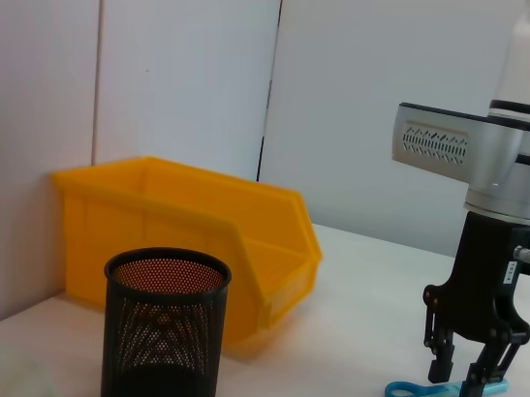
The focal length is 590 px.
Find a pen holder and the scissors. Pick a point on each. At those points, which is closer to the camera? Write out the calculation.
Pen holder: pixel (163, 336), depth ≈ 37.1 cm
Scissors: pixel (426, 396), depth ≈ 47.1 cm
Depths: 37.1 < 47.1
Closer to the camera: pen holder
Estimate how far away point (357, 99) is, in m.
0.895
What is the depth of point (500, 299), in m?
0.418
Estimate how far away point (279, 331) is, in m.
0.557
